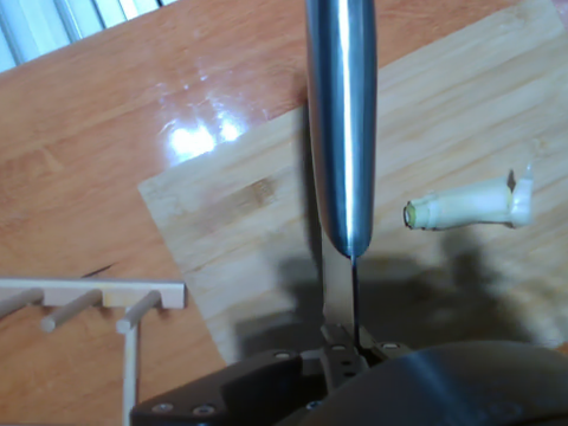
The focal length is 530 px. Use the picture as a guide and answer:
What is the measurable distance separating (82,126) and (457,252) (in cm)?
29.7

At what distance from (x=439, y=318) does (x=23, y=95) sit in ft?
1.161

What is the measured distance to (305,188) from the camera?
39.6 cm

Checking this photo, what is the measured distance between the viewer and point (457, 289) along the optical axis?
402 millimetres

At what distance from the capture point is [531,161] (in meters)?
0.405

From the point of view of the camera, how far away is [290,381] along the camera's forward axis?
0.442 feet

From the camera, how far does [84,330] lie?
0.404 metres

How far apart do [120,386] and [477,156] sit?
0.319 meters

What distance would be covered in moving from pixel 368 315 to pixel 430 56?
0.642 feet

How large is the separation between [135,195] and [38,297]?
0.101 meters

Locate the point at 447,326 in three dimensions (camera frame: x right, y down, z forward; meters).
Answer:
(0.120, 0.083, 0.401)

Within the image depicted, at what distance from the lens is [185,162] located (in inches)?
15.30

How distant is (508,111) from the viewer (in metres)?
0.404

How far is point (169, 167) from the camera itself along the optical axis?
406 mm

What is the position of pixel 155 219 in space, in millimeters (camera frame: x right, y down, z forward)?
(-94, 5, 387)

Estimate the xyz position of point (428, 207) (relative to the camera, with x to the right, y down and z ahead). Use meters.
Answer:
(0.101, -0.004, 0.379)

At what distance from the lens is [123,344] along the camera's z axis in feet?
1.329

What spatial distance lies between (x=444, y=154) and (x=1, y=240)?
339mm
